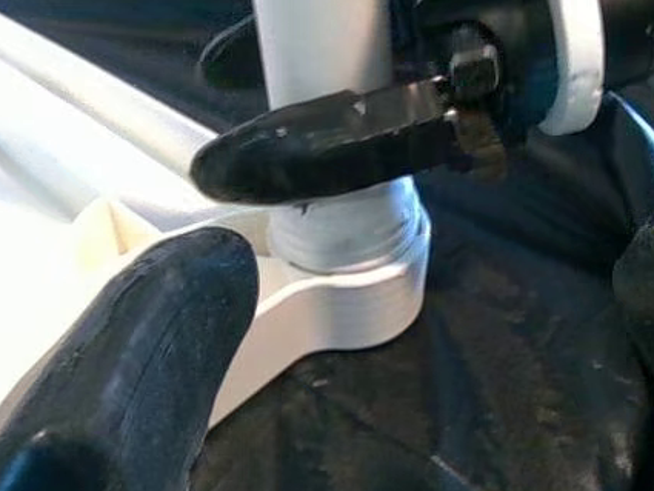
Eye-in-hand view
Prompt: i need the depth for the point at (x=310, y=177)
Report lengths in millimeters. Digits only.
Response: 162

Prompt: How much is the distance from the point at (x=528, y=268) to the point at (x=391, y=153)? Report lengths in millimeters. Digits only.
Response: 116

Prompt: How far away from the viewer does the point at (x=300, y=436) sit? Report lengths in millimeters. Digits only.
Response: 202

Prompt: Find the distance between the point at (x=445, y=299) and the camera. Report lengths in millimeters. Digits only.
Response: 241

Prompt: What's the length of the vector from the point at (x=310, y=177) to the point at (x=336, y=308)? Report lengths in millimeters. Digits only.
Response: 63

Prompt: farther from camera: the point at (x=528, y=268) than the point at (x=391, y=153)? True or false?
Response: True

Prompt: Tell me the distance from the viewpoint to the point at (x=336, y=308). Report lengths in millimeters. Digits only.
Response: 211

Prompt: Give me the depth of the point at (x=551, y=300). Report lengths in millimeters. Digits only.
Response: 234

